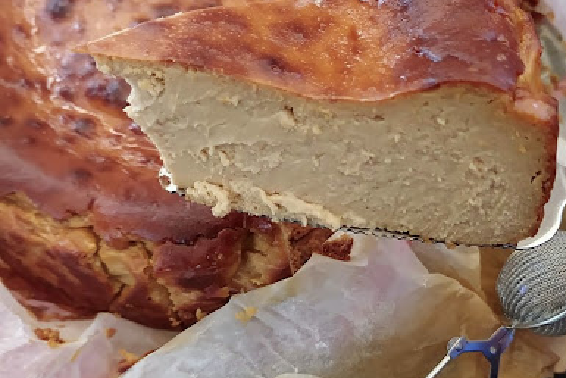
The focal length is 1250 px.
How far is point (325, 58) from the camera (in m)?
0.312
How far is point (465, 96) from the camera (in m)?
0.309
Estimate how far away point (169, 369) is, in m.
0.362
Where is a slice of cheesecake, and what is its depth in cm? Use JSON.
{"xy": [356, 102], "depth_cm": 30.4}
